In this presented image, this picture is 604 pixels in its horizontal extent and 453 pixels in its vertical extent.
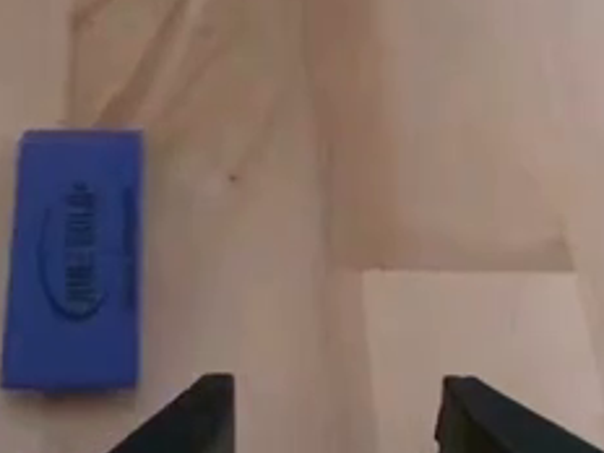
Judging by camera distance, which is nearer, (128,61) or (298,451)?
(298,451)

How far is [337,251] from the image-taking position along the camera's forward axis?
0.492ft

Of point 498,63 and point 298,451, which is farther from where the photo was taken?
point 498,63

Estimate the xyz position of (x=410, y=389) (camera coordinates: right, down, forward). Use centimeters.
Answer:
(1.8, 2.7, 13.9)

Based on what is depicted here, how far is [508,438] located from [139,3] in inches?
4.73

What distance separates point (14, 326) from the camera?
0.126 meters

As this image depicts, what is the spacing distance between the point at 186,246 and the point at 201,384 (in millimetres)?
48

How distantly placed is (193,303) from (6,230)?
0.112 feet

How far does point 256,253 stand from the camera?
0.482 ft

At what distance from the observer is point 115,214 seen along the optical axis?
0.138 metres

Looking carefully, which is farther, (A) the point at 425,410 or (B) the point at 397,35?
(B) the point at 397,35

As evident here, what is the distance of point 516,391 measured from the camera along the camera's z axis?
143 millimetres

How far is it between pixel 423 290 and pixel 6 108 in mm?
82

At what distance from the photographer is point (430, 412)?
13.8cm

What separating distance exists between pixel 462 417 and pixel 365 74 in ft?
0.301

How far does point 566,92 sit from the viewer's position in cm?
17.8

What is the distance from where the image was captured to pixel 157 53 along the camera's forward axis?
165 millimetres

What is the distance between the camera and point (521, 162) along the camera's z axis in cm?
16.7

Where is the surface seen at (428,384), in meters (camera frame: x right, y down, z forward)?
(0.021, 0.026, 0.140)

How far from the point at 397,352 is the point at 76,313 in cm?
5.3

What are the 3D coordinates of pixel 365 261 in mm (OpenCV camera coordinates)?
(11, 6, 150)
